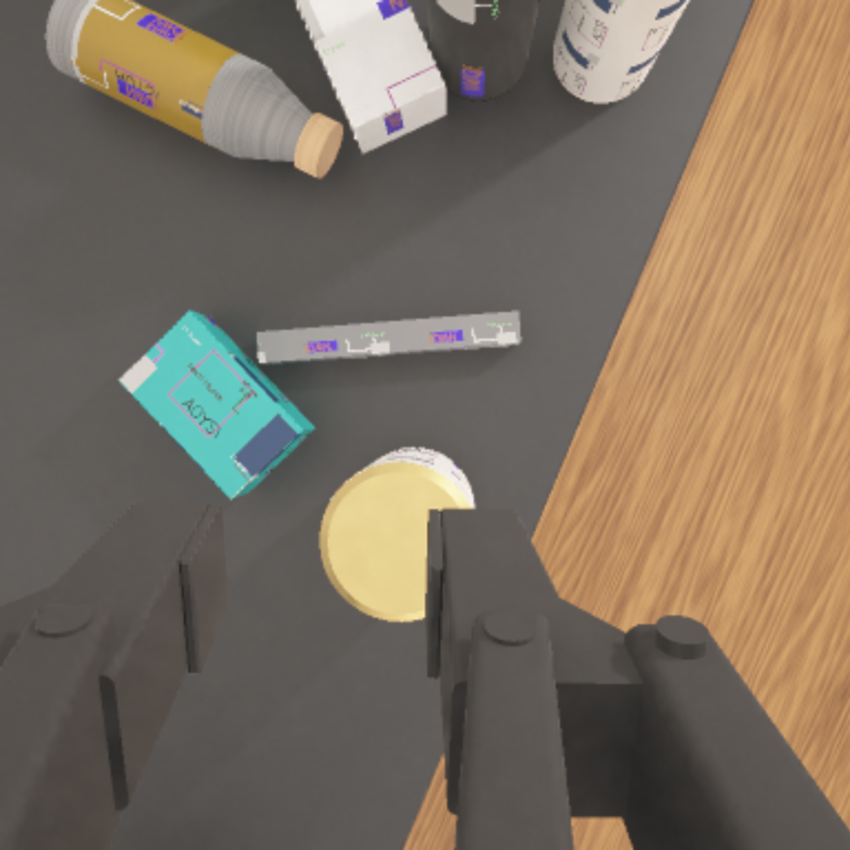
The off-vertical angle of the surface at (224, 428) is 90 degrees.
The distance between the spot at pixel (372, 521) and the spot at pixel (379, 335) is 13.5 cm.
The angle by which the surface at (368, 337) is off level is 0 degrees.
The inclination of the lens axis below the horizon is 87 degrees.
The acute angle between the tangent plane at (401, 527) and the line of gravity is 90 degrees.
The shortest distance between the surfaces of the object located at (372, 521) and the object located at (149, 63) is 15.1 cm.
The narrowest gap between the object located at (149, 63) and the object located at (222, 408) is 8.6 cm.
